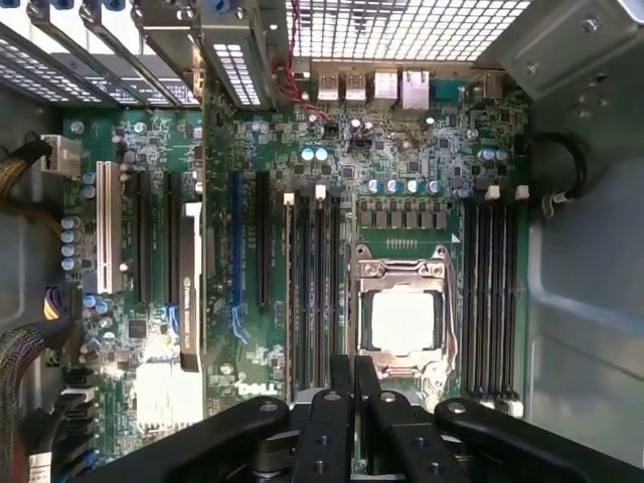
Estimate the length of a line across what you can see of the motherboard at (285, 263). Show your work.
Physical size ≈ 31.0 cm
Endpoints: (80, 286), (526, 238)
Size in pixels = √((526 - 80)² + (286 - 238)²) = 449 px
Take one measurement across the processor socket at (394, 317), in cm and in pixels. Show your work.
Physical size ≈ 6.6 cm
Endpoints: (360, 319), (453, 316)
Size in pixels = √((453 - 360)² + (319 - 316)²) = 93 px
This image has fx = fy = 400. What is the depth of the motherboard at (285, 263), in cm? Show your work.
Depth = focal length × physical size / size in pixels = 400 × 31.0 / 449 = 27.6 cm
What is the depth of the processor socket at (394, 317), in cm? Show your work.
Depth = focal length × physical size / size in pixels = 400 × 6.6 / 93 = 28.4 cm
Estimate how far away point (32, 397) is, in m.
0.245
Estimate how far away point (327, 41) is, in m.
0.213
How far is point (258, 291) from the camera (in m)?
0.269
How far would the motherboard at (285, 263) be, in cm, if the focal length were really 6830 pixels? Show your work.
Depth = focal length × physical size / size in pixels = 6830 × 31.0 / 449 = 471.6 cm
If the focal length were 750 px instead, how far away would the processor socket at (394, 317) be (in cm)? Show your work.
Depth = focal length × physical size / size in pixels = 750 × 6.6 / 93 = 53.2 cm
